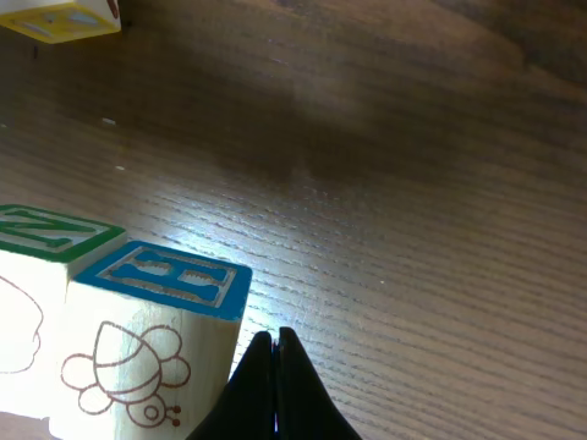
**Which one is more in the foreground, point <549, 307> or point <70, 245>? Return JSON.**
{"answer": "point <70, 245>"}

**Camera distance of point <345, 192> (m)? Round it. Return JSON.**
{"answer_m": 0.14}

**What is the depth value of point <268, 126> (m)? Round it. Return JSON.**
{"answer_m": 0.14}

**So is point <188, 276> further from the camera than 0.044 m, would you say? Return JSON.**
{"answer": true}

**Any idea how far point <268, 126> is from point <188, 276> (m)? Round it. Return JSON.**
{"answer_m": 0.07}

**Distance between point <234, 238> and point <345, 192> please
(in m) Round it. Return JSON.**
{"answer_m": 0.04}

**How far is point <294, 280> from me, looking through this camera (m)? Round it. Return JSON.**
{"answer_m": 0.15}

**Point <234, 238> is less than 0.2 m from camera, true? Return JSON.**
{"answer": true}

